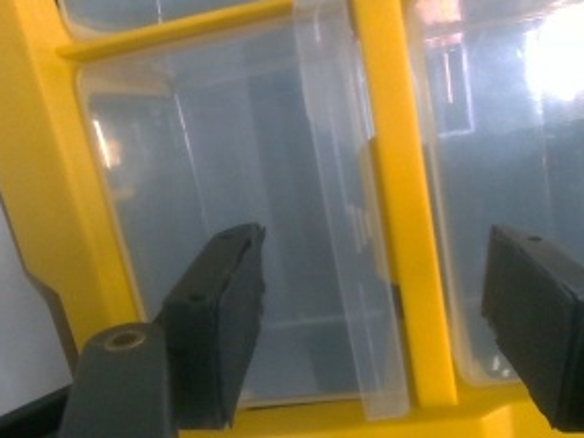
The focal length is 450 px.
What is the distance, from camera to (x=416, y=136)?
115 millimetres

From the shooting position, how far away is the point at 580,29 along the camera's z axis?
0.364ft

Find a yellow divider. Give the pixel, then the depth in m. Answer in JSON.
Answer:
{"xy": [397, 184], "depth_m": 0.118}

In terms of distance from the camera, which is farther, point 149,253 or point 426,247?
point 149,253

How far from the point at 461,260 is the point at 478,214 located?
0.01 metres

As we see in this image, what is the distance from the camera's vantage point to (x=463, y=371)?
129 millimetres

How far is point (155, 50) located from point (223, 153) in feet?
0.11

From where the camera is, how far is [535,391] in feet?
0.26

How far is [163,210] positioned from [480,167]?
0.310 feet

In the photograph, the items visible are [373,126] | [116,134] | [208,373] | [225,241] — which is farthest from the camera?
[116,134]

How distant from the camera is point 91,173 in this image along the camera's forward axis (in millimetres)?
135

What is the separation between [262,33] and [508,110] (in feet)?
0.23

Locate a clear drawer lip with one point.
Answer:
(350, 214)

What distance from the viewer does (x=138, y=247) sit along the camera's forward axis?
0.471 ft

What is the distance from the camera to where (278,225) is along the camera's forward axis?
134 mm

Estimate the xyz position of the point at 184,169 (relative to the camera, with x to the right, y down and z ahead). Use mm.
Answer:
(-32, -15, 137)

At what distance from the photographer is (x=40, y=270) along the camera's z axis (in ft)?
0.45

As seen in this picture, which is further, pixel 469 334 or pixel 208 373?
pixel 469 334

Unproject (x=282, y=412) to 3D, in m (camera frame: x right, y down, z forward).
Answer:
(-0.003, 0.062, 0.142)
